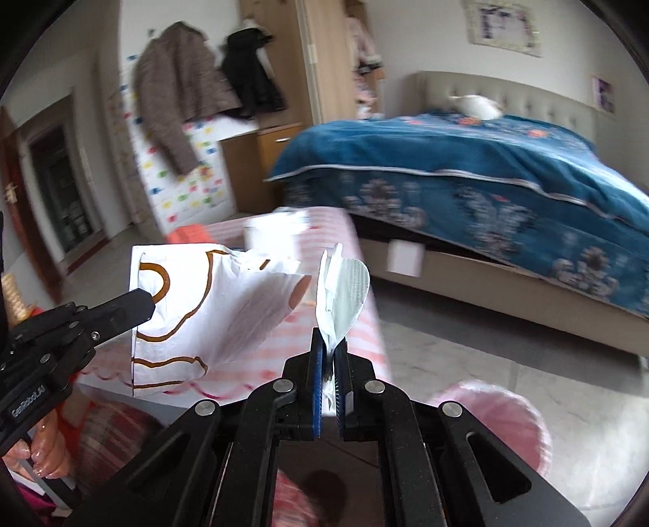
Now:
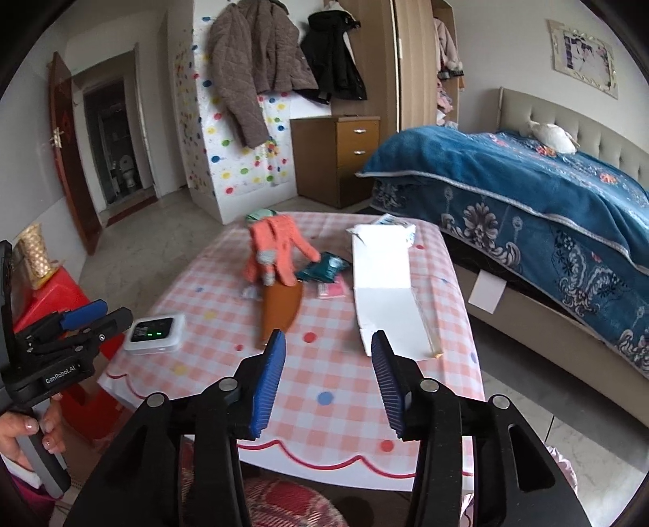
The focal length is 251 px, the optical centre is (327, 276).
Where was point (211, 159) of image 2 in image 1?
[151, 192]
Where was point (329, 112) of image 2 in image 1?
[255, 127]
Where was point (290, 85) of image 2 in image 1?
[214, 109]
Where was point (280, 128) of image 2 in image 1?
[210, 151]
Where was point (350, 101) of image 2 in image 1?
[272, 113]
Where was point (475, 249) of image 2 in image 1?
[380, 221]
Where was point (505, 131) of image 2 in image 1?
[428, 111]
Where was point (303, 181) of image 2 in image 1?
[240, 197]
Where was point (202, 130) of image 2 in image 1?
[138, 166]
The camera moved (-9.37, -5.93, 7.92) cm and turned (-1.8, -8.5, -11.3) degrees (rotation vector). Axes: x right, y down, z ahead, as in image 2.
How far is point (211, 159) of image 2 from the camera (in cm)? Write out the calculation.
Match in image 1: (151, 192)
Lens distortion: too large to triangulate
Depth ≈ 125.8 cm
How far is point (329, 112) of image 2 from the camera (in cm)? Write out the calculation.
Match in image 1: (255, 127)
Lens distortion: too large to triangulate
Depth ≈ 162.3 cm
